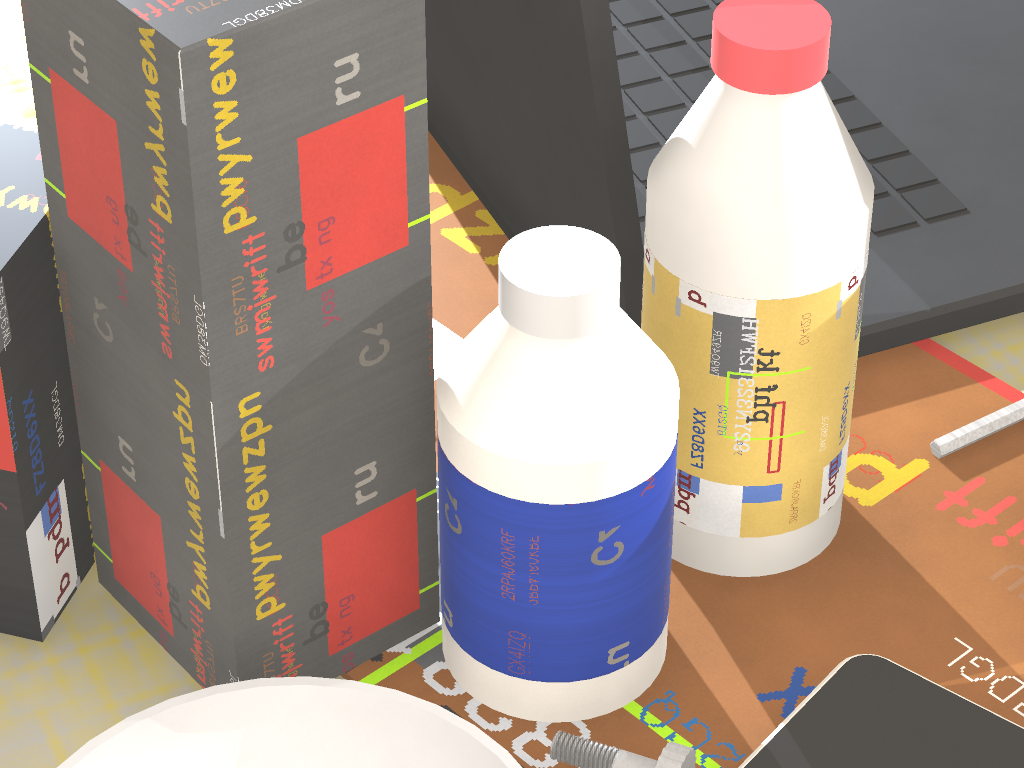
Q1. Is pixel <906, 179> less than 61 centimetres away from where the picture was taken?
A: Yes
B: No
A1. B

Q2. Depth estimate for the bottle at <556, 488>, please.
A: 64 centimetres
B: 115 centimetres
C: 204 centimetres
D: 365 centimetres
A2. A

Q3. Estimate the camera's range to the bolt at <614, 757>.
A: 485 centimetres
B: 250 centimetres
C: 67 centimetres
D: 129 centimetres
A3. C

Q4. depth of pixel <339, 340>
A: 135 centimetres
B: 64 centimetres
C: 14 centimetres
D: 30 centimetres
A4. B

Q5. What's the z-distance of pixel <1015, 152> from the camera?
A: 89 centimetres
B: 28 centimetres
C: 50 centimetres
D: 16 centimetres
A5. A

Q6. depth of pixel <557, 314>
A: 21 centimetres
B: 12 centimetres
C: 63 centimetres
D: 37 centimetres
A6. C

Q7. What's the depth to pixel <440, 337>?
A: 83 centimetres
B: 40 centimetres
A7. A

